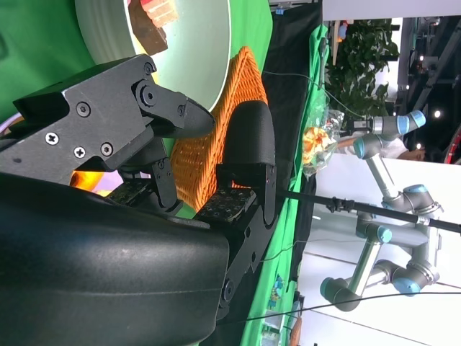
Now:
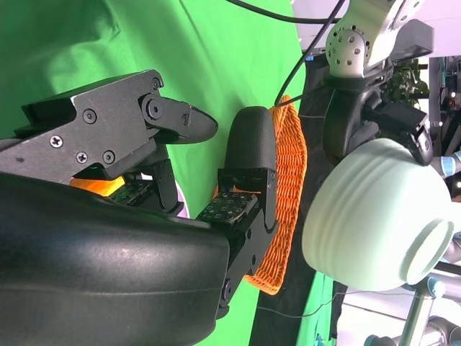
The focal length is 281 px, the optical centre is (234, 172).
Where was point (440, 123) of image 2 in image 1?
[407, 87]
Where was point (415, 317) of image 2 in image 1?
[364, 261]
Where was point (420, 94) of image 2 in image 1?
[390, 56]
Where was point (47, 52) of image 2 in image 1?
out of view
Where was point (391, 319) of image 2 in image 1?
[343, 264]
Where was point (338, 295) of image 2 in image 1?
[299, 242]
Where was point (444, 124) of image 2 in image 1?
[410, 87]
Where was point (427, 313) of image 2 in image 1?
[375, 257]
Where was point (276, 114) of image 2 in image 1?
[235, 65]
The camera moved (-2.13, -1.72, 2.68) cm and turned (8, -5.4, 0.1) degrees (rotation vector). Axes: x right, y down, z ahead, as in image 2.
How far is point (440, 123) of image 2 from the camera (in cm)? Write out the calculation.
Match in image 1: (407, 87)
Lens distortion: small
Without the rotation = (407, 87) rotated by (-8, 5.4, -0.1) degrees = (439, 124)
Parallax in x = 439 - 440 = -1 px, too small to triangulate
Depth by eye ≈ 560.8 cm
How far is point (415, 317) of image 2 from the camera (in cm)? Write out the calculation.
Match in image 1: (364, 261)
Lens distortion: small
Without the rotation = (364, 261) rotated by (-8, 5.4, -0.1) degrees = (407, 312)
Parallax in x = 407 - 415 = -8 px, too small to triangulate
Depth by eye ≈ 119.1 cm
